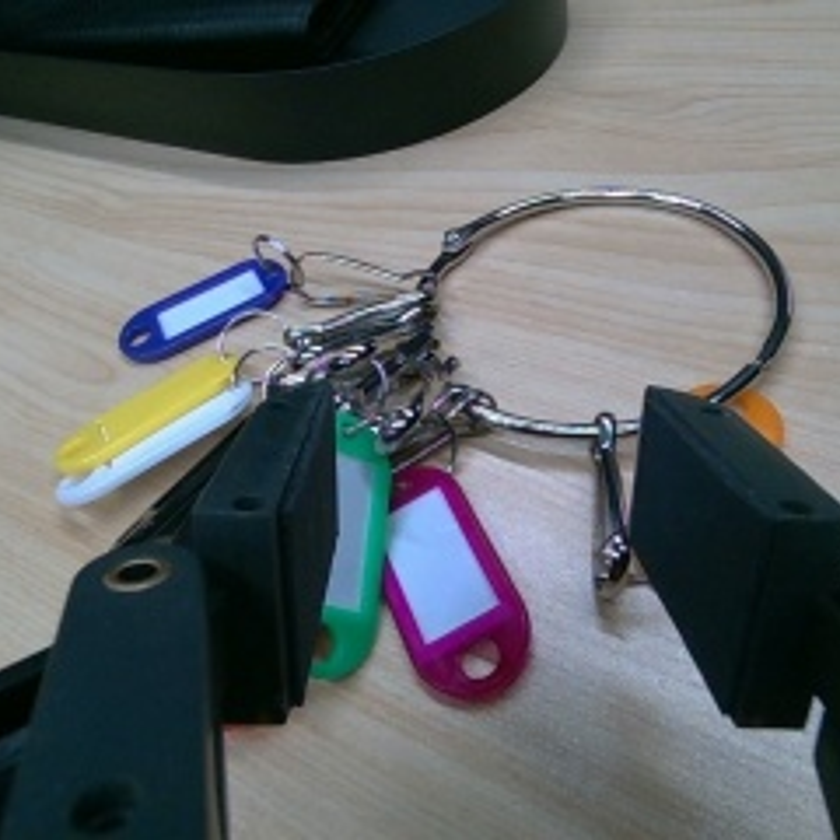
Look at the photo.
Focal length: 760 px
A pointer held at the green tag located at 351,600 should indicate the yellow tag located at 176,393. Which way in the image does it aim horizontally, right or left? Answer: left
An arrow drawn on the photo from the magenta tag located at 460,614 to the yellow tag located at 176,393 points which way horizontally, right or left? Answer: left
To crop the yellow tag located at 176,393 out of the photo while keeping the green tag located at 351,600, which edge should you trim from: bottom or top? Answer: top
